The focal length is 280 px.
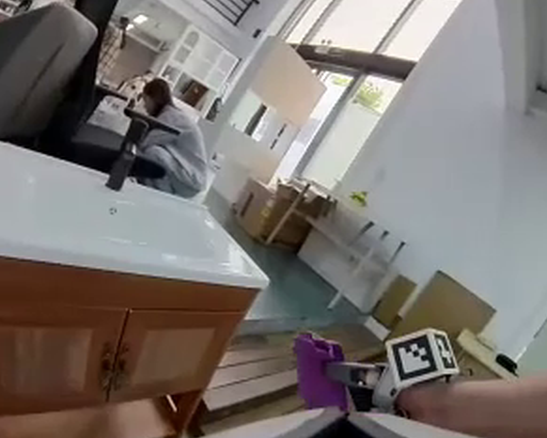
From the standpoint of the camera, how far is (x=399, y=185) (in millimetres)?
2829

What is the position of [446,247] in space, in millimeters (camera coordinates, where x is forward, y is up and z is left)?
(2336, -223, -1612)

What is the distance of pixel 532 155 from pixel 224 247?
9.345 feet

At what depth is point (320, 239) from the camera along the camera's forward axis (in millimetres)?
3130

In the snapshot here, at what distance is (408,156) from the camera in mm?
2833

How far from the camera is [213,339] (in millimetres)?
709

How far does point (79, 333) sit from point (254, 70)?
10.993ft

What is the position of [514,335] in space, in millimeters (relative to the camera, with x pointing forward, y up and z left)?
(1715, -940, -2025)

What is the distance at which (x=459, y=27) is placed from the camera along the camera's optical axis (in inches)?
109.51

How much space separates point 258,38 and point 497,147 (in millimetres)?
5172

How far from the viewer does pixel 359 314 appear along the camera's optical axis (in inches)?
97.32

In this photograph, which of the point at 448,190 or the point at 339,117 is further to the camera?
the point at 339,117

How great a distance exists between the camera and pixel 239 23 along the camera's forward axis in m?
6.444

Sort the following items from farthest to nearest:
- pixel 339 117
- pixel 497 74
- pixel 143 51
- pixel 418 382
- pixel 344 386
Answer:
1. pixel 143 51
2. pixel 339 117
3. pixel 497 74
4. pixel 344 386
5. pixel 418 382

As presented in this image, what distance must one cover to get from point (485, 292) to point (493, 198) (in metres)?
0.897

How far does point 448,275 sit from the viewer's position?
2.242m

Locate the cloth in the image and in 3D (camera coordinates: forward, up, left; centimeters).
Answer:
[316, 367], at (42.0, -24.3, -6.4)

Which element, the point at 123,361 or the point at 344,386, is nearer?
the point at 344,386
